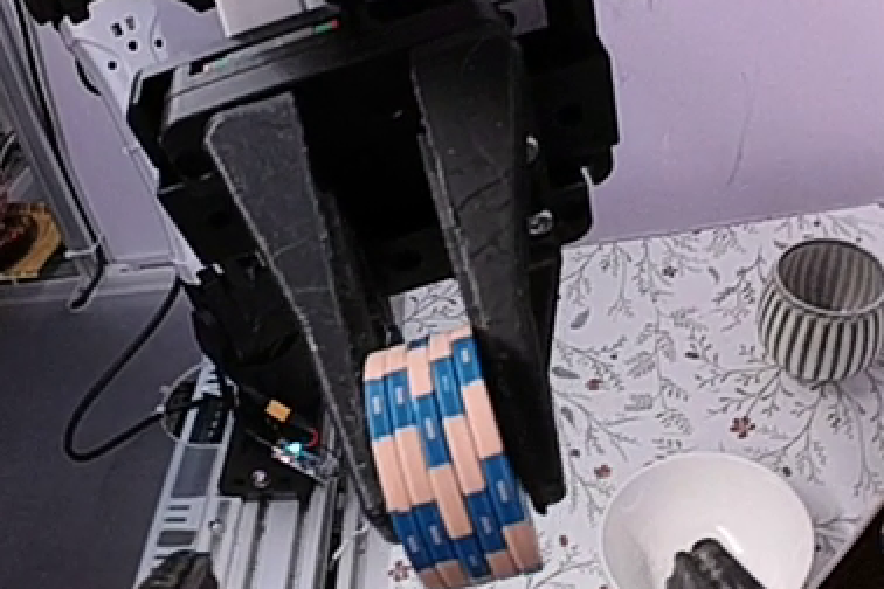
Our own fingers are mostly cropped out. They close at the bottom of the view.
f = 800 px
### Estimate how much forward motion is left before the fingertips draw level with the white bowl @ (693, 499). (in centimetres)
24.4 centimetres or so.

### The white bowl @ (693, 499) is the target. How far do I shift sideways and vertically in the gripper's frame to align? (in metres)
You'd move 0.152 metres right and 0.264 metres down.

